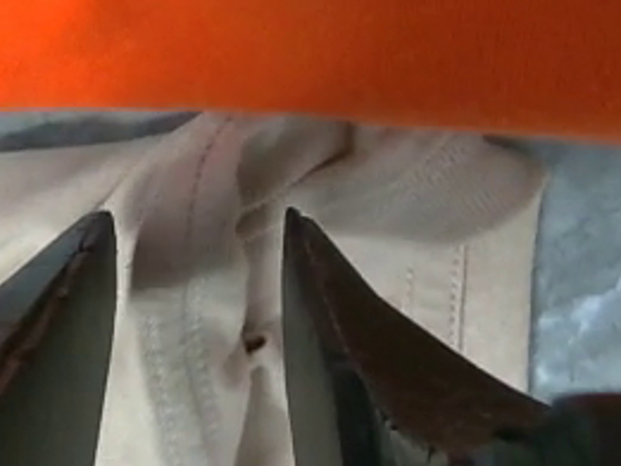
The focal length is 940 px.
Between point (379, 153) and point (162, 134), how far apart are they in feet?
0.125

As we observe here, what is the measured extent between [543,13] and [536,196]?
0.261 feet

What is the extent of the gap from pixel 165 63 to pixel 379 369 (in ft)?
0.157

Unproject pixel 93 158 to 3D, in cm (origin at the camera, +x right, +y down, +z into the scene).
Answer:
(-3.9, -1.3, 16.4)

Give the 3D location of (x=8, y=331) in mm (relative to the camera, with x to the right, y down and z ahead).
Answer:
(-31, 10, 95)

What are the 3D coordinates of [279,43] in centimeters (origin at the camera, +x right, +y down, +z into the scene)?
(-0.4, -2.1, 10.4)

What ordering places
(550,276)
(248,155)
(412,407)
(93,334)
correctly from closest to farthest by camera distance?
(412,407) → (93,334) → (248,155) → (550,276)

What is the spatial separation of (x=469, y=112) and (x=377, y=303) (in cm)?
2.4

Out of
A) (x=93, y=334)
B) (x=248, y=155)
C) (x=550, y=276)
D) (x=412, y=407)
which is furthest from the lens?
(x=550, y=276)

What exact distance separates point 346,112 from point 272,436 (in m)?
0.092

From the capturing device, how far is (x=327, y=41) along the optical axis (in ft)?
0.330

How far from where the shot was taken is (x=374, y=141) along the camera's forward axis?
0.155 meters

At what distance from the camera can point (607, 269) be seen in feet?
0.557

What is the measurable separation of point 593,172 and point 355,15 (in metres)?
0.080

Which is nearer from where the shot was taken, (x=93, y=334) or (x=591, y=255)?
(x=93, y=334)

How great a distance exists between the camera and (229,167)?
0.152 meters

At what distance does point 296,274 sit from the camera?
0.123 m

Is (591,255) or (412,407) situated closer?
(412,407)

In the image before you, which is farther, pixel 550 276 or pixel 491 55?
pixel 550 276

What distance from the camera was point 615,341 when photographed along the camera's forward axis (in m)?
0.177

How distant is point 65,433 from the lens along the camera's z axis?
108mm

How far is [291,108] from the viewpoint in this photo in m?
0.116

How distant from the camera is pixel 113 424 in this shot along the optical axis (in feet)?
0.592
